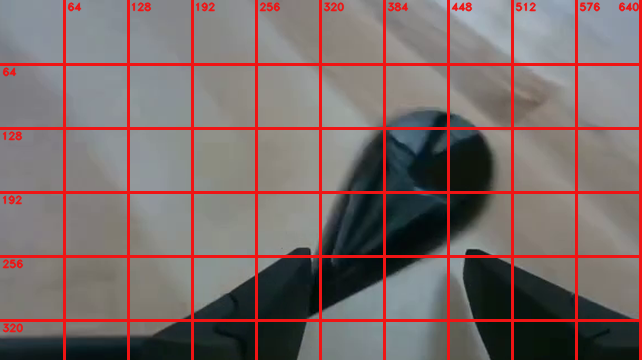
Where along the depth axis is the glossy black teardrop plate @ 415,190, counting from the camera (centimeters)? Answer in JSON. {"answer_cm": 13.1}
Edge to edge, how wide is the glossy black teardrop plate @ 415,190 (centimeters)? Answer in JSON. {"answer_cm": 4.2}
